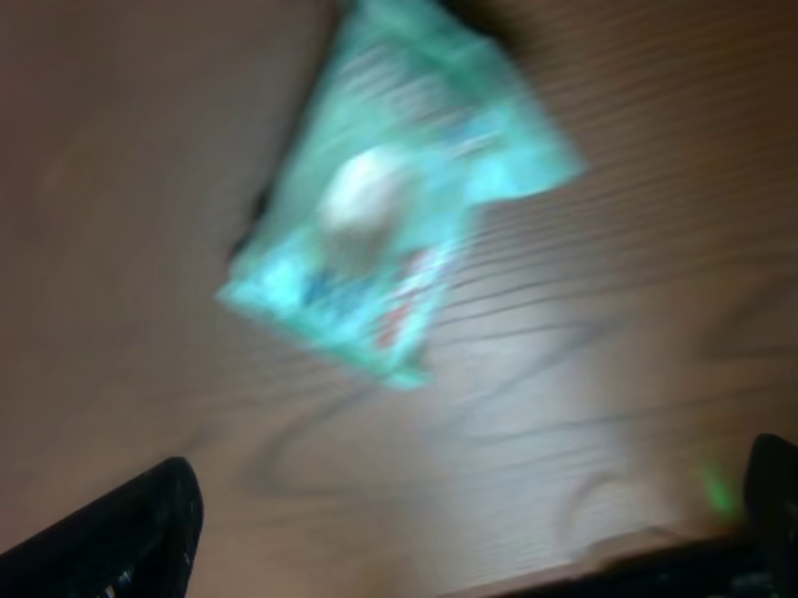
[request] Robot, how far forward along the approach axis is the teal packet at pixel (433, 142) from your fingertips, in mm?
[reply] 84 millimeters
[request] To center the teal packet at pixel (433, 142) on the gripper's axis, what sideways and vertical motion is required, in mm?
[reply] left by 8 millimeters, then up by 48 millimeters
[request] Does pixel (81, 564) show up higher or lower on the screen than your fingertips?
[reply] lower
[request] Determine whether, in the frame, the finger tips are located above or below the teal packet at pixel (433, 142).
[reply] below
